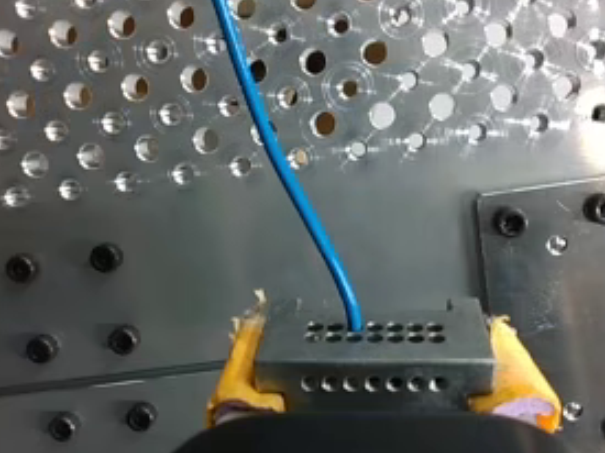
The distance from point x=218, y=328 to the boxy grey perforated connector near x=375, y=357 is 14 cm.
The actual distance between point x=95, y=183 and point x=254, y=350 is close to 14 cm.
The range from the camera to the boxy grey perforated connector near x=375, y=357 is 11 cm.
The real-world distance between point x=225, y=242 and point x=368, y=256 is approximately 5 cm.
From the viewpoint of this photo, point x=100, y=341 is 25 cm away.
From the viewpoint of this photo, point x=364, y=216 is 23 cm away.
